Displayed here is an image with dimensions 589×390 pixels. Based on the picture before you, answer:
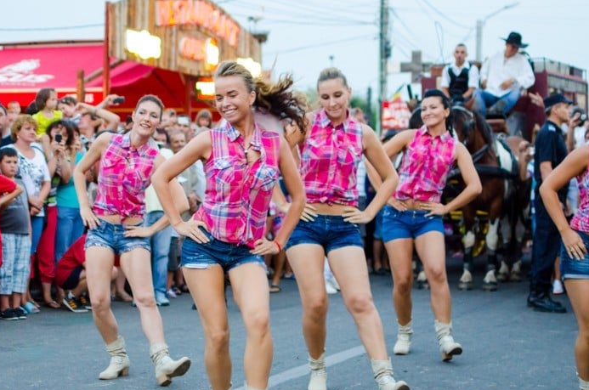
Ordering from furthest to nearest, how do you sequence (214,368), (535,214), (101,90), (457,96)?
1. (101,90)
2. (457,96)
3. (535,214)
4. (214,368)

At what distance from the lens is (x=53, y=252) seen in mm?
11076

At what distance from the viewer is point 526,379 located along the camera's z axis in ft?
23.6

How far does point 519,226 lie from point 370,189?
7.83ft

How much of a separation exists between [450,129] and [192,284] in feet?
15.4

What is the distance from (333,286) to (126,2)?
38.3 ft

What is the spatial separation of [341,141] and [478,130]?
740 centimetres

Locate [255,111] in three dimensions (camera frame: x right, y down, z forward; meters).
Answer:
(-0.23, -0.48, 5.53)

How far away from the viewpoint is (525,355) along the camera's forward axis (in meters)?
8.25

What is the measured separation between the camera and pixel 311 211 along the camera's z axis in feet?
20.6

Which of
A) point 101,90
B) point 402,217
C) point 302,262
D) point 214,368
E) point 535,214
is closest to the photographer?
point 214,368

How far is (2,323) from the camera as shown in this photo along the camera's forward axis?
983 cm

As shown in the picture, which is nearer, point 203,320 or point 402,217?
point 203,320

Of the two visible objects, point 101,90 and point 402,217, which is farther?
point 101,90

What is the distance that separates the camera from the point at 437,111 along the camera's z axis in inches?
317

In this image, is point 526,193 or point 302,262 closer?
point 302,262

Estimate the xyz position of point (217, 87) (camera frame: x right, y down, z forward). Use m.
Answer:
(-0.41, -0.57, 5.07)

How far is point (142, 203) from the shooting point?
275 inches

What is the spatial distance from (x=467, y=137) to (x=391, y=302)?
284cm

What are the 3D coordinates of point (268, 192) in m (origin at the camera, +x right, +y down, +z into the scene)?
(-0.14, -0.01, 5.18)

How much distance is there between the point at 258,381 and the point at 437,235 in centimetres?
298

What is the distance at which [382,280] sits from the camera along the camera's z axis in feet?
47.4

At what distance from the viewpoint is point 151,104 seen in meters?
6.89
